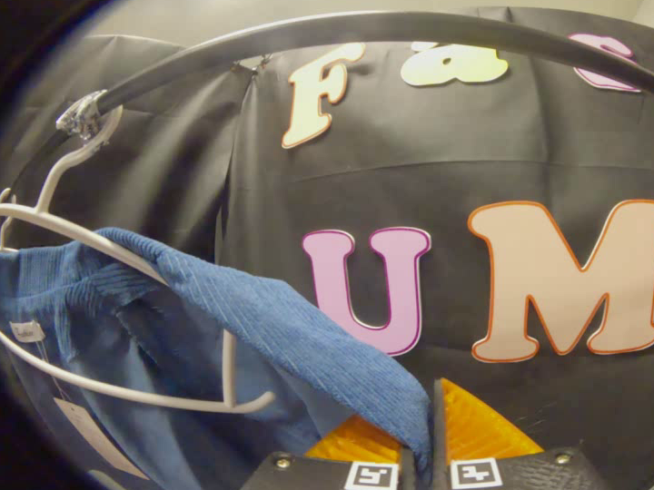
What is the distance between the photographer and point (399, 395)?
0.093m

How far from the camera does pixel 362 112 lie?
0.605m

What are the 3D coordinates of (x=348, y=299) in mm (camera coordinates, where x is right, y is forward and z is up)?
(40, 572, -125)

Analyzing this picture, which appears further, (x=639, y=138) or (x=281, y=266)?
(x=281, y=266)

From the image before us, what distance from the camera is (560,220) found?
0.328 m

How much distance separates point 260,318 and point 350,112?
655 millimetres

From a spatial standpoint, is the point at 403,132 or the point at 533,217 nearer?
the point at 533,217

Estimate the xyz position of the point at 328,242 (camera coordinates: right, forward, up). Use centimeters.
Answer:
(0.2, 61.0, 0.5)

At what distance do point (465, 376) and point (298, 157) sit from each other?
0.666m

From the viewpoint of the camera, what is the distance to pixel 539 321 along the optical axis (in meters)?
0.343

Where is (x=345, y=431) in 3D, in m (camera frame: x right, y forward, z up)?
(0.001, 0.086, -0.077)

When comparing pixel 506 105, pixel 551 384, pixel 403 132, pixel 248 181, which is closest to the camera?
pixel 551 384

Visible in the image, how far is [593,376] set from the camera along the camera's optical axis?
270mm

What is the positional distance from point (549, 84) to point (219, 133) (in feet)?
3.041

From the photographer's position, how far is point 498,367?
1.246 ft

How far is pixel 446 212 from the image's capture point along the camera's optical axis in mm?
453

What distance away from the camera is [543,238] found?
34.0cm

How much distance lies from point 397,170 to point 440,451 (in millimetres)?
525

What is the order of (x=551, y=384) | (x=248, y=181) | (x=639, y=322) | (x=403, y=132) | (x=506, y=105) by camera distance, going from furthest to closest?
(x=248, y=181)
(x=403, y=132)
(x=506, y=105)
(x=551, y=384)
(x=639, y=322)

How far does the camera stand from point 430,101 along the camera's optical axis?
50.8 centimetres

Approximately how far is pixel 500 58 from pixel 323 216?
22.46 inches

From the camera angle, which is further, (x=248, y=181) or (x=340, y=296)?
(x=248, y=181)

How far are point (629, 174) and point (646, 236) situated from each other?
0.123 m
